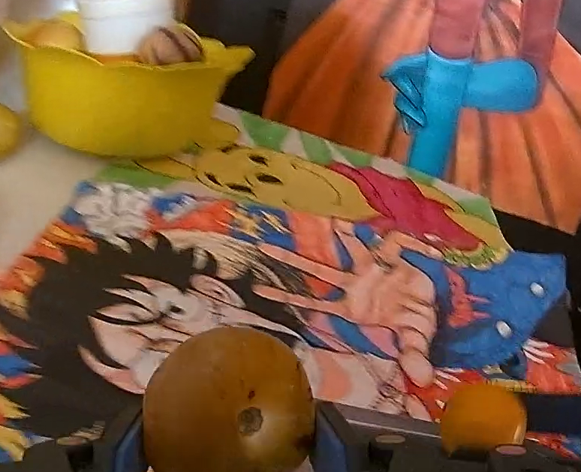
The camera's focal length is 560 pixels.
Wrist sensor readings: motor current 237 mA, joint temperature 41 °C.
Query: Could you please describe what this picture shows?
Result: The picture shows a round brownish fruit and a smaller orange item in the foreground, with a surface covered in colorful cartoon characters and a yellow bowl holding several items behind them.
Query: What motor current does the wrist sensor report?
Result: The reported motor current is 237 mA.
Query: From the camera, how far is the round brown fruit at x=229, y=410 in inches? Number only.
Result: 5.0
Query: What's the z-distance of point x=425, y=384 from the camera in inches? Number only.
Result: 11.7
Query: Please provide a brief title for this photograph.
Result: Round Fruit Above a Cartoon-Printed Surface
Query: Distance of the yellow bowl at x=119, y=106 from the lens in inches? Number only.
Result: 15.6
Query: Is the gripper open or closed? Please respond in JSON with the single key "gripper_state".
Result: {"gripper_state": "open"}
